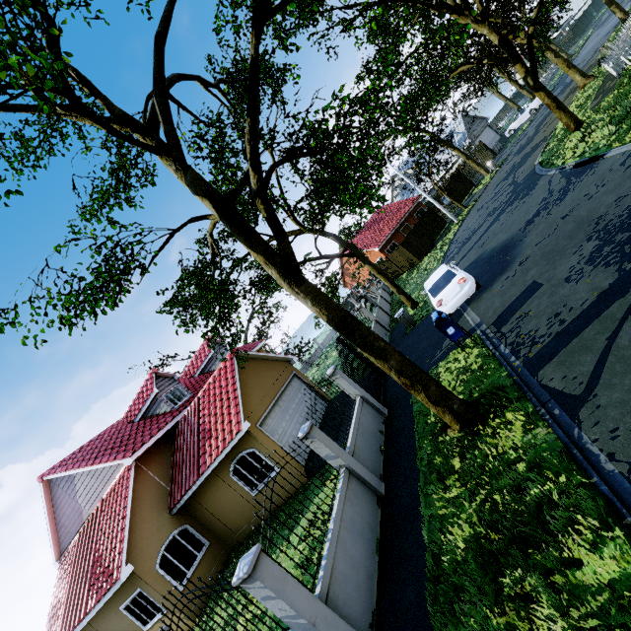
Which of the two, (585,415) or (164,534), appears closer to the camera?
(585,415)

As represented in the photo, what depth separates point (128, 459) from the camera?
1426 centimetres

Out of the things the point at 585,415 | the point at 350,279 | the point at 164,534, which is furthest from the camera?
the point at 350,279

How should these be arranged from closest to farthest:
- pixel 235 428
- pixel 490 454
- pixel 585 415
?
pixel 585 415 < pixel 490 454 < pixel 235 428

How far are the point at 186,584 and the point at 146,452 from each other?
19.3 ft

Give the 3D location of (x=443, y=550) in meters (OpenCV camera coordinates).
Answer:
(2.06, 3.80, 5.09)

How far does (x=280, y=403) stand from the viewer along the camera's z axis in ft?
49.3

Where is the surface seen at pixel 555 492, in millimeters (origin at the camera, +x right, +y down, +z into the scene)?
(3154, 2325, 4145)

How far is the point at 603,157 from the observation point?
36.1ft

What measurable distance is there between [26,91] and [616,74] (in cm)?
2368

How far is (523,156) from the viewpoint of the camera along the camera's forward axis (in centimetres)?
2350

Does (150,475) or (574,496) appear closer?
(574,496)

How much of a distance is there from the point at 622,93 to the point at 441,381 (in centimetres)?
1463

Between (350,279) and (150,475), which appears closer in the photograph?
(150,475)

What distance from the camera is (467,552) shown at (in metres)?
4.60

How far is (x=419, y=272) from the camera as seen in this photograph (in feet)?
86.2

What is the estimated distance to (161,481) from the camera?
48.8 feet

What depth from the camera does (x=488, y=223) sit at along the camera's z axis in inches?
712

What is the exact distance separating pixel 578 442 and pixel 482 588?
7.99 ft

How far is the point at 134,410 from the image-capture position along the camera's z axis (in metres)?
19.2

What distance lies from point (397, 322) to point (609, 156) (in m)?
11.7

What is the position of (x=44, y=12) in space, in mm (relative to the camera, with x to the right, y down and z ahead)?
(-4189, -4692, 4883)

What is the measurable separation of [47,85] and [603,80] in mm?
26655
